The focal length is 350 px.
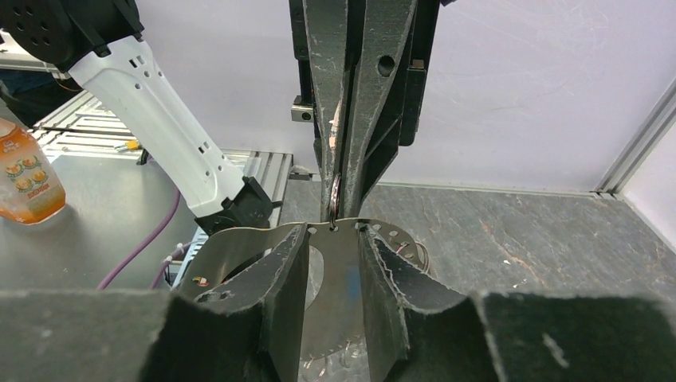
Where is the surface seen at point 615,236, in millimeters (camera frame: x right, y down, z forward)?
(512, 82, 626)

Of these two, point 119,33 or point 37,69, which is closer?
point 119,33

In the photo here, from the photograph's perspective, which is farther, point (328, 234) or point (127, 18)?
point (127, 18)

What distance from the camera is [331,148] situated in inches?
6.17

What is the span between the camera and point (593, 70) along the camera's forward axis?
621 mm

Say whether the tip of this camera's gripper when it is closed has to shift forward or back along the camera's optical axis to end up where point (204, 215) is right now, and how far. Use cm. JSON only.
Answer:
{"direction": "forward", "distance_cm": 25.4}

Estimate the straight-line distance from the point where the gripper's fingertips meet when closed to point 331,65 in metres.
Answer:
0.075

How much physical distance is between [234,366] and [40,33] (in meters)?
0.370

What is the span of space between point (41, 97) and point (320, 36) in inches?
57.99

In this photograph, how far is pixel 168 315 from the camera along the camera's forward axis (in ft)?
0.109

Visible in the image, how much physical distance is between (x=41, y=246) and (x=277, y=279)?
615mm

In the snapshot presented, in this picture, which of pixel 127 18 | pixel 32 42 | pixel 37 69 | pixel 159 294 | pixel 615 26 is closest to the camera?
pixel 159 294

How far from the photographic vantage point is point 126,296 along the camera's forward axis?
34 millimetres

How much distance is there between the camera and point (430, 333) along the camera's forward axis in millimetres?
46

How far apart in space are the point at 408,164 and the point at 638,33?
17.68 inches

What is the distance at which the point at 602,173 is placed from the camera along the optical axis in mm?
768

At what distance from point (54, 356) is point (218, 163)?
1.272 feet

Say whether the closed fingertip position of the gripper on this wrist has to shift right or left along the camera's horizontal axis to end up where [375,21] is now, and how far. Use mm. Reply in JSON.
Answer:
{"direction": "right", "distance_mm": 19}

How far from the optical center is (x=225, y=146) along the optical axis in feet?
2.475

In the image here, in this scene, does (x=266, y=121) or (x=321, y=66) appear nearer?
(x=321, y=66)

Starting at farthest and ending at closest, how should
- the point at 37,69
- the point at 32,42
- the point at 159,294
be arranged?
the point at 37,69 > the point at 32,42 > the point at 159,294

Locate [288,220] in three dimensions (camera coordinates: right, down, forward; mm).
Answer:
(-83, 50, 603)

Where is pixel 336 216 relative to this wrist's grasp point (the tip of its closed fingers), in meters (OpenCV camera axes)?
(0.001, -0.006, 0.006)

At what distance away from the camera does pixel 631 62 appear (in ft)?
1.996

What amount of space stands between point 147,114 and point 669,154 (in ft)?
2.915

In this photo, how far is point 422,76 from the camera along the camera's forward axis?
0.181m

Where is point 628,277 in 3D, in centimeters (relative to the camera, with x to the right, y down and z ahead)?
(47.4, 13.8, 55.4)
